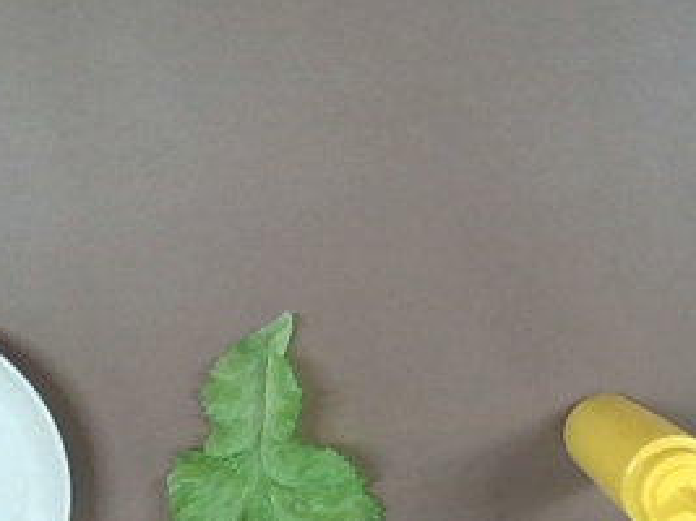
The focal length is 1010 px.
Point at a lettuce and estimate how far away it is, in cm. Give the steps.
Position in the image: (267, 485)
Endpoints: (169, 517), (323, 445)
Apparent span = √((323 - 169)² + (517 - 445)²) = 170 px
True span ≈ 9.9 cm
Distance = focal length · true span / apparent span = 1010 · 9.9 / 170 = 58.8 cm
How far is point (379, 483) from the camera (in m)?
0.590
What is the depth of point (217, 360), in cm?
57.9
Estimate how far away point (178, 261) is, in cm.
56.9
